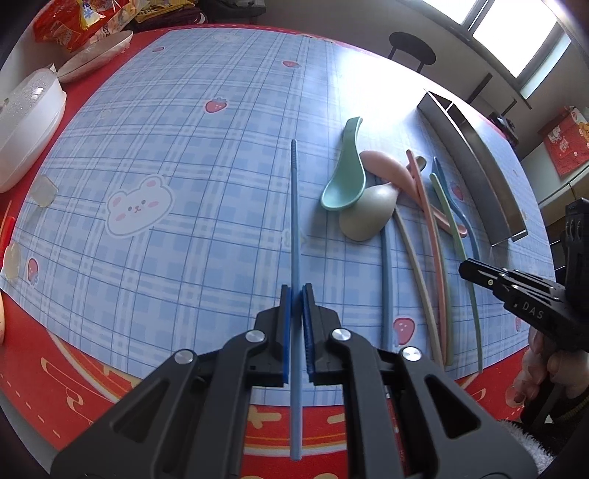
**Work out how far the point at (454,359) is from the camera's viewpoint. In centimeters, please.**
16.2 centimeters

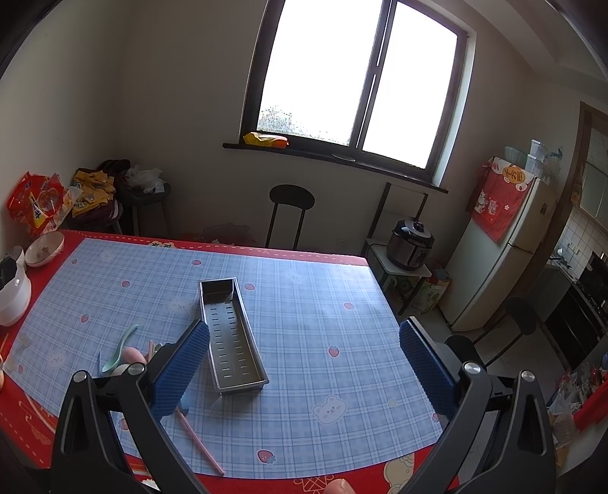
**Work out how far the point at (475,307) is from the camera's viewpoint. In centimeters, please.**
144.2 centimeters

